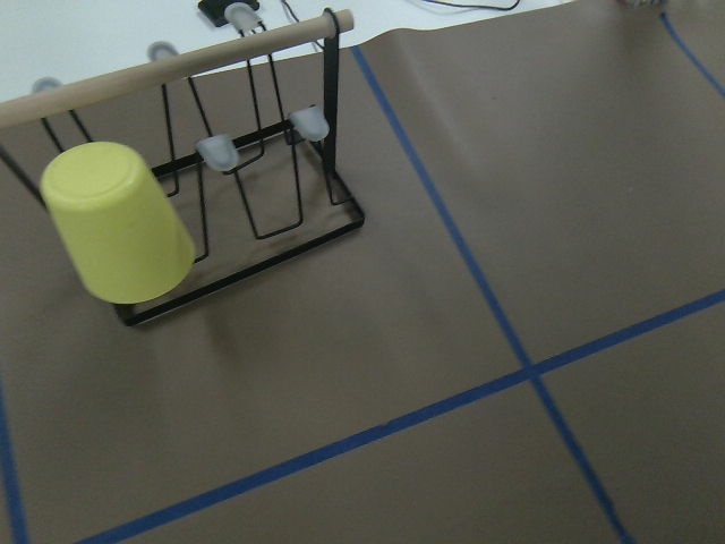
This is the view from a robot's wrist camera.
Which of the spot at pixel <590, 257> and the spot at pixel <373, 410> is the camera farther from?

It would be the spot at pixel <590, 257>.

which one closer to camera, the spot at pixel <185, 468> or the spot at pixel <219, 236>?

It's the spot at pixel <185, 468>.

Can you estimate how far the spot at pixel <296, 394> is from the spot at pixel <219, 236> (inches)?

approx 6.3 inches

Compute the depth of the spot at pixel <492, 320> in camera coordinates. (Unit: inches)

18.5 inches.

